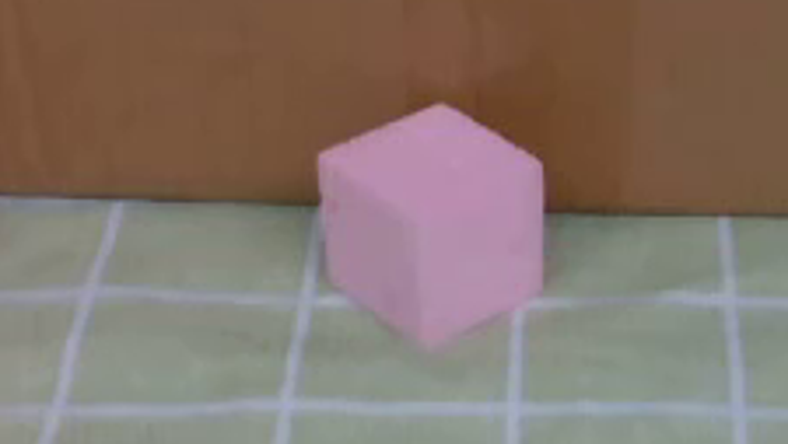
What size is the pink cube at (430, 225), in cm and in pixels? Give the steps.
True span: about 7.9 cm
Endpoints: (430, 110), (430, 344)
Apparent span = 344 - 110 = 234 px
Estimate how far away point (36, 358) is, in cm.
65.8
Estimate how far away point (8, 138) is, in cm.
70.4
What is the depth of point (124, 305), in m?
0.68
